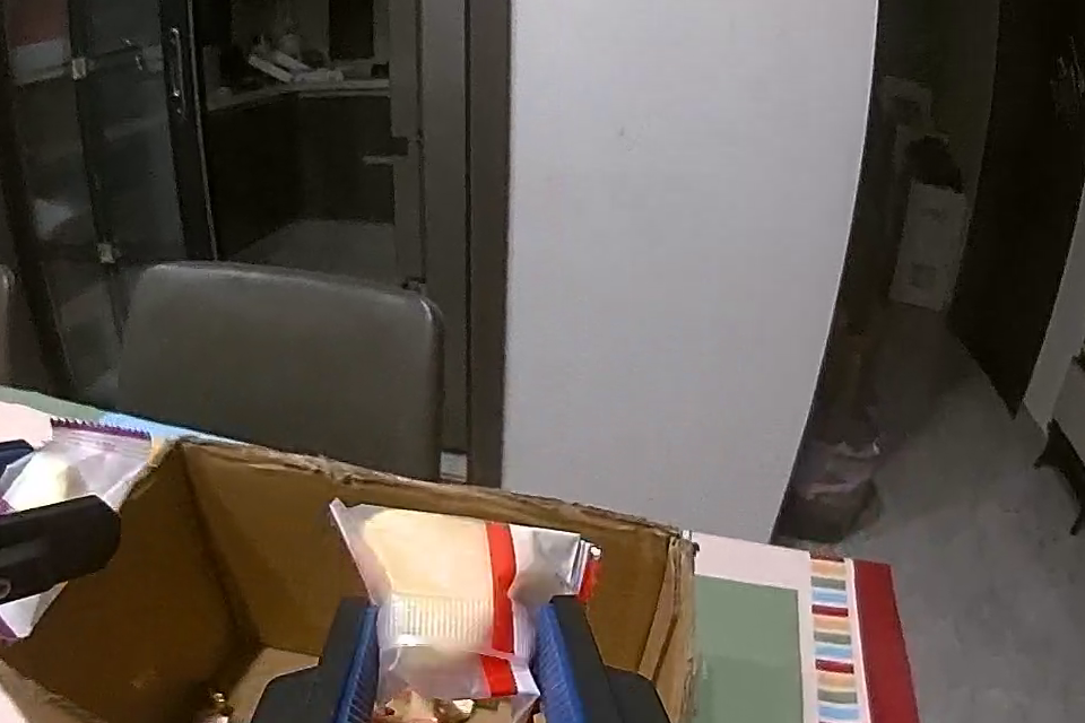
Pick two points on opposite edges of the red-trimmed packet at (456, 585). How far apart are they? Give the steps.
True size ≈ 3.6 cm
Endpoints: (441, 699), (466, 517)
Size in pixels = √((466 − 441)² + (699 − 517)²) = 184 px
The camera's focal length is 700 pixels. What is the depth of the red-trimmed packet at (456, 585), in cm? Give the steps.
Depth = focal length × true size ÷ size in pixels = 700 × 3.6 ÷ 184 = 13.7 cm
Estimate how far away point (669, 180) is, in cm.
106.4
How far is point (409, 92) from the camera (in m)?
1.368
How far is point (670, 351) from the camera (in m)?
1.229
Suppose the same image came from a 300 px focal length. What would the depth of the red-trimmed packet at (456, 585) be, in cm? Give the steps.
Depth = focal length × true size ÷ size in pixels = 300 × 3.6 ÷ 184 = 5.9 cm
